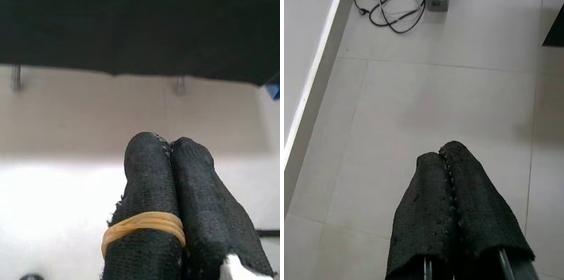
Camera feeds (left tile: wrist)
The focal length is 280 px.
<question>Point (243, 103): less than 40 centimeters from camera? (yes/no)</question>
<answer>no</answer>
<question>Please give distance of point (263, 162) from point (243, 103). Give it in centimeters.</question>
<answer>around 19.6 centimeters</answer>
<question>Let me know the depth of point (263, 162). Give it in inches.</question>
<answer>around 32.5 inches</answer>
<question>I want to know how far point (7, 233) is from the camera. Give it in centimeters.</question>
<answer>around 62.7 centimeters</answer>
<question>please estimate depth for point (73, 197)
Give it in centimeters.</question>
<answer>around 67.9 centimeters</answer>
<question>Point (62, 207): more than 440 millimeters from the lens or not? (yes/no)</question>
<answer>yes</answer>
